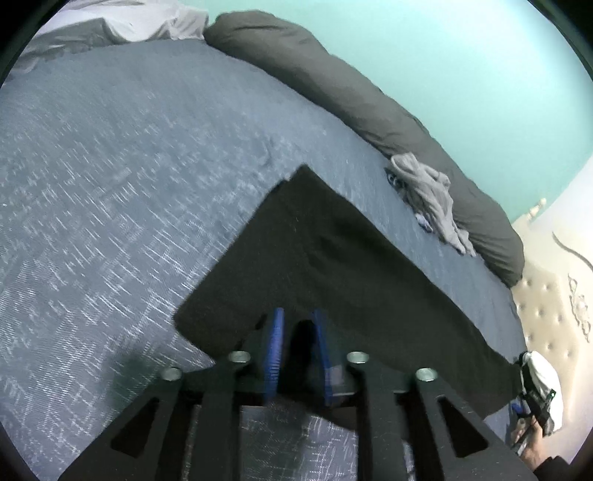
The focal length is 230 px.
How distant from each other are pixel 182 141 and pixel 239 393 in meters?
0.25

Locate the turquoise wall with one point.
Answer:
(481,74)

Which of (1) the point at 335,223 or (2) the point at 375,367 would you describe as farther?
(1) the point at 335,223

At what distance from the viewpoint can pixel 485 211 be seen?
0.73 meters

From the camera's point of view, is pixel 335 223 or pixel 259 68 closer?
pixel 335 223

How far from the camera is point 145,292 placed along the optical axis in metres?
0.12

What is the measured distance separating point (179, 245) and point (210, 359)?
83 mm

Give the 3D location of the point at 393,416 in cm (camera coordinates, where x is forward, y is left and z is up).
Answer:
(4.8, -2.7, -4.6)

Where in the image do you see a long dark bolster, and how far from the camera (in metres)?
(334, 81), 0.559 metres

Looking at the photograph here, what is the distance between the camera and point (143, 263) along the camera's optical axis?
0.13 meters

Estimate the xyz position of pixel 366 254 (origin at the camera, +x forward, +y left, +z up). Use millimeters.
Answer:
(220, -69, -2)

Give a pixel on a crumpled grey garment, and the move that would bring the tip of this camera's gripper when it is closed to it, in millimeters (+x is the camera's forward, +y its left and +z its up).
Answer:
(430, 192), offset (367, -341, 186)

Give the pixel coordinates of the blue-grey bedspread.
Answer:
(111,185)

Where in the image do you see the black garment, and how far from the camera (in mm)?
(334, 266), 192 mm

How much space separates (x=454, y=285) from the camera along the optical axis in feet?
1.45

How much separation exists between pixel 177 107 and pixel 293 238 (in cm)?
26.7

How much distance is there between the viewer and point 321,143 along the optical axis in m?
0.42

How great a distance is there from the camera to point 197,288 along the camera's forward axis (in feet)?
0.46

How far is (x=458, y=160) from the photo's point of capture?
83.9cm

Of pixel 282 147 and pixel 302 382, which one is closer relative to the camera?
pixel 302 382

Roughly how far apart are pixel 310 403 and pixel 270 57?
836 mm

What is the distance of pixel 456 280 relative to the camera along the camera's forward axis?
1.550 feet
